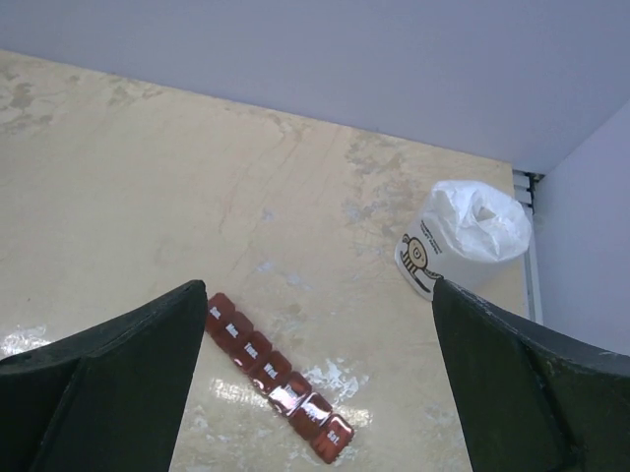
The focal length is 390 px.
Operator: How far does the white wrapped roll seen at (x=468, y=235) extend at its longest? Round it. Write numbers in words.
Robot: Fifteen centimetres
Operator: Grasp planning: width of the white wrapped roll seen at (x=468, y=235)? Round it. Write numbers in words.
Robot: Ten centimetres
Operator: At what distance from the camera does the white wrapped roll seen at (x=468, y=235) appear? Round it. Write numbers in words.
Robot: Thirty-six centimetres
